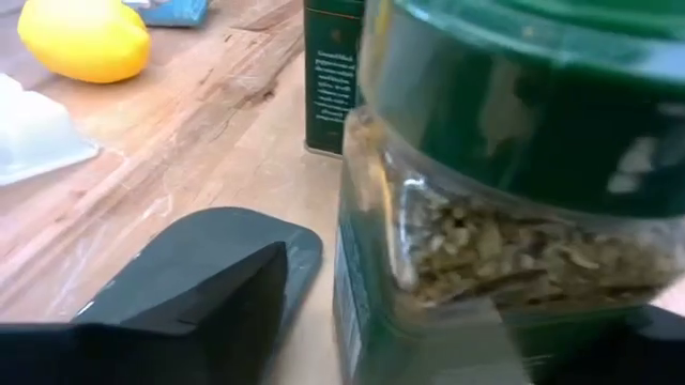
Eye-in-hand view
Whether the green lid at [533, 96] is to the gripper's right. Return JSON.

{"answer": true}

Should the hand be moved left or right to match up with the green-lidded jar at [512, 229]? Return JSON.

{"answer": "right"}

